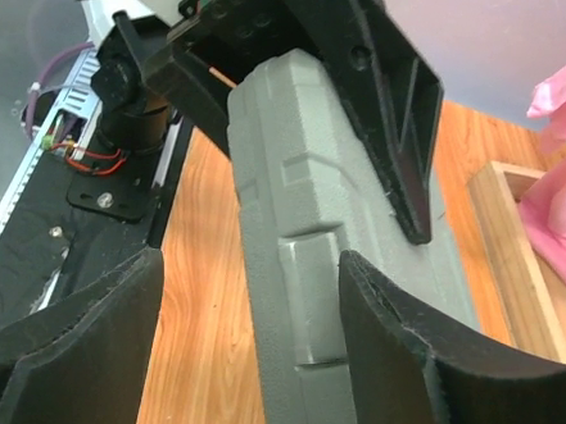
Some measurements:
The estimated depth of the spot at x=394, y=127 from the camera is 8.0 in.
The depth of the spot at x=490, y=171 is 24.1 in.
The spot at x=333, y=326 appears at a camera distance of 6.1 in.
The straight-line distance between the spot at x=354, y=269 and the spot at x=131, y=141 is 15.2 in.
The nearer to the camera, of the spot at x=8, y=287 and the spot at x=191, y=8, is the spot at x=191, y=8.
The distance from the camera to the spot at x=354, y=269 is 5.0 in.
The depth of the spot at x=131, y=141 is 18.4 in.
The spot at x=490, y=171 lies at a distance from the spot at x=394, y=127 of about 18.1 in.
